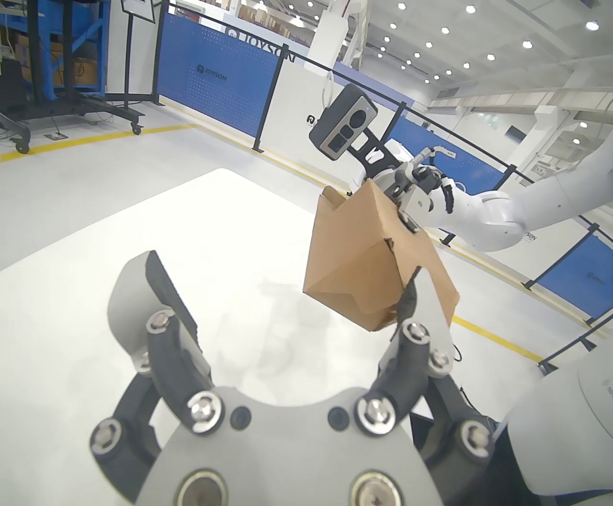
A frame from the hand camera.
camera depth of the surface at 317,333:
0.40 m.
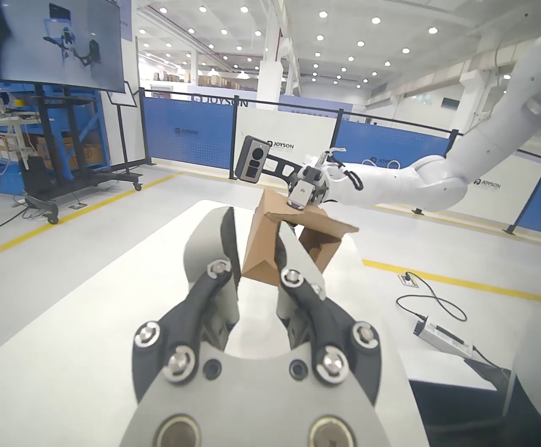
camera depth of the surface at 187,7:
3.71 m.
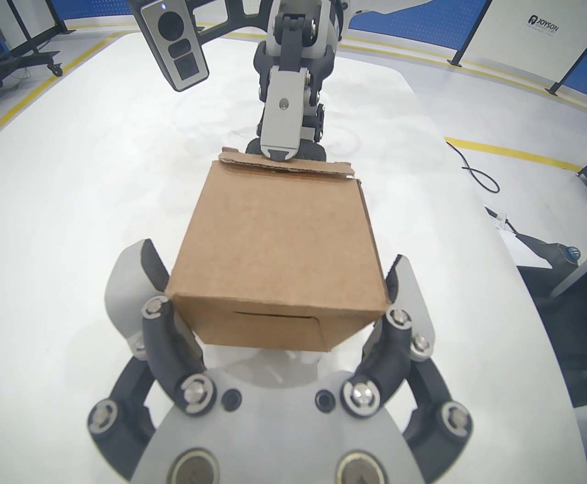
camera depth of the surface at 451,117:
1.63 m.
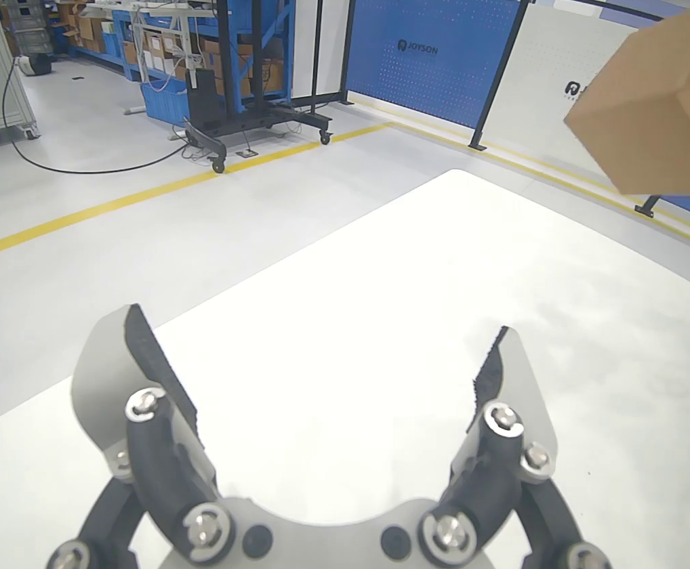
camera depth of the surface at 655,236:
2.30 m.
